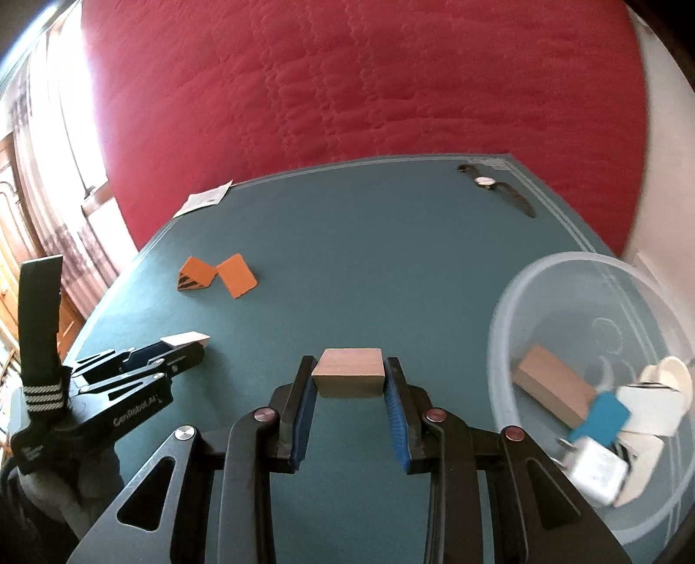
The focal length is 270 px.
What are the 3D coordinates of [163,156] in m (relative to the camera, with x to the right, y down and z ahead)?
(-0.507, -0.381, 0.537)

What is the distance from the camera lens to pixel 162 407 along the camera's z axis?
0.396 feet

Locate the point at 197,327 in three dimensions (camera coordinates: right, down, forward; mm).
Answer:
(-150, 32, 237)

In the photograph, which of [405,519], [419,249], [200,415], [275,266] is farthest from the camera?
[275,266]

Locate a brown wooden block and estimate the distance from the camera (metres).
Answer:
(348, 378), 0.107 metres

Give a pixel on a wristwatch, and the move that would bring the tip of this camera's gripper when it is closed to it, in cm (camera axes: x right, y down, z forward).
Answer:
(495, 187), offset (21.4, -19.5, 19.9)

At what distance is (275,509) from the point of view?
114mm

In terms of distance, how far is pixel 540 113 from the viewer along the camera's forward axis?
1.171 feet

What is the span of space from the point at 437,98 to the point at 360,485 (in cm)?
59.3

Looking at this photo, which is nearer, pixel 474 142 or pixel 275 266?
pixel 275 266

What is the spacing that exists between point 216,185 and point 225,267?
46.9cm

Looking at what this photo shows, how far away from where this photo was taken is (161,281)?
320 mm

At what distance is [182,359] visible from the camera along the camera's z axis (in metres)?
0.169

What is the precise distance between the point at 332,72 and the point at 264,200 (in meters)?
0.301

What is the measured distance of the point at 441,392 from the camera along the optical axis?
153 mm

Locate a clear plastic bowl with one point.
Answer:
(564, 269)

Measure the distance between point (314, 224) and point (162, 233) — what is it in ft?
1.256

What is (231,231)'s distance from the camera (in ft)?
1.230

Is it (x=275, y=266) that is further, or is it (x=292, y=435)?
(x=275, y=266)

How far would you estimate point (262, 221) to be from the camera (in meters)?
0.375
